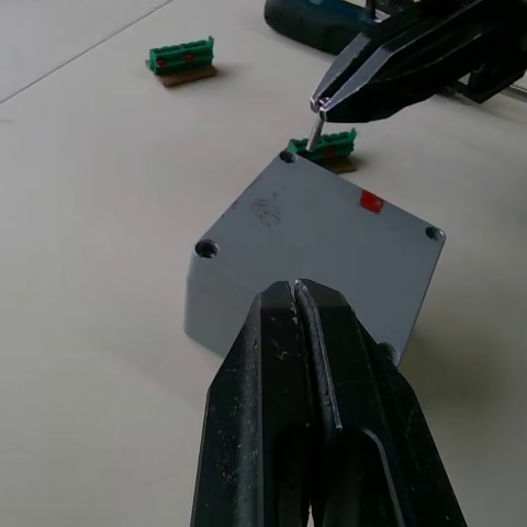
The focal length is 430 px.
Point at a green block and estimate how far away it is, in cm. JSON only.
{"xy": [190, 55], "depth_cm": 28.8}
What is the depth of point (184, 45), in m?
0.287
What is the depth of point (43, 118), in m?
0.240
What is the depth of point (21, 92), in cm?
24.9
